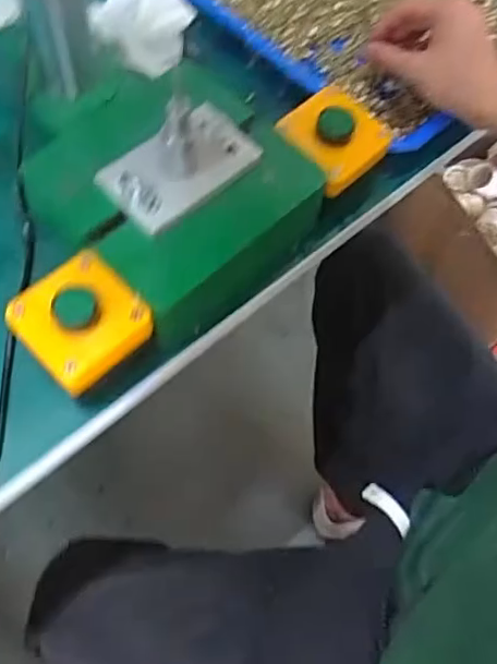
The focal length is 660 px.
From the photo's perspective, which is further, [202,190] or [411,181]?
[411,181]

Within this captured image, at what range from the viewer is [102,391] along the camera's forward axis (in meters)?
0.446

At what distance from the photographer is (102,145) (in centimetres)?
47.4

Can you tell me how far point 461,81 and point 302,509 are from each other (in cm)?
80.9

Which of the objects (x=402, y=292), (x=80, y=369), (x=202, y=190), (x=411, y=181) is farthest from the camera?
(x=402, y=292)

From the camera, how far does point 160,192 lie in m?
0.430

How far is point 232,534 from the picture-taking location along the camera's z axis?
108.8cm

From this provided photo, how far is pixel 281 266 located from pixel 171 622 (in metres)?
0.304

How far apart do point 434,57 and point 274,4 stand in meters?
0.178

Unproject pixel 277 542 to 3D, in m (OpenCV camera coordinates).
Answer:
(0.047, 0.345, 1.097)

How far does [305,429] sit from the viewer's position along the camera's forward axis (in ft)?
3.729

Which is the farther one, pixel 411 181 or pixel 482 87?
pixel 411 181

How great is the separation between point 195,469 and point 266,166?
73.6 centimetres

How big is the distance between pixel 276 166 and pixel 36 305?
0.188 metres

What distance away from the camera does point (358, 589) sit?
55.8 centimetres

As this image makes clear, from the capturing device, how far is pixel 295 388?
113.0 cm

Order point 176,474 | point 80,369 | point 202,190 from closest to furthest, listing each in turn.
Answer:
1. point 80,369
2. point 202,190
3. point 176,474

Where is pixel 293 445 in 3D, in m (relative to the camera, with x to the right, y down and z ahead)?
(0.077, 0.193, 1.134)

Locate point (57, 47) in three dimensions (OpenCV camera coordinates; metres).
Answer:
(-0.137, -0.203, 0.459)

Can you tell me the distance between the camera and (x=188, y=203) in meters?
0.435

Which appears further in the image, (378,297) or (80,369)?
(378,297)

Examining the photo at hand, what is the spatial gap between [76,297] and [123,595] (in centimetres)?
29.2

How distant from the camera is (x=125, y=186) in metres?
0.428
